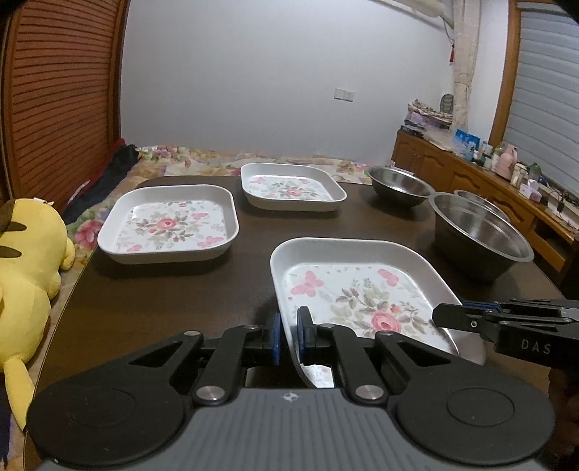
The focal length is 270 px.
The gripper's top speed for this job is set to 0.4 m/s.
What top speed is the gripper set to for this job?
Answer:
0.4 m/s
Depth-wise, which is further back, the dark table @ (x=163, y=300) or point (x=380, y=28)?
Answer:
point (x=380, y=28)
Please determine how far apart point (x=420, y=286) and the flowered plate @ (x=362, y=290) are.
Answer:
6.1 cm
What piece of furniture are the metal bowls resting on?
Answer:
The metal bowls are resting on the dark table.
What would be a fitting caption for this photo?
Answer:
A robot gripper reaches toward white floral trays on a dark table, with metal bowls nearby.
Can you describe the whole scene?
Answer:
A black gripper hangs over a dark table holding three white trays with pink floral patterns and some shiny metal bowls. A yellow plush toy sits at the left, and a wooden cabinet with assorted items on top stands at the right. Behind the table are patterned fabric, a pale wall and window shutters on both sides.
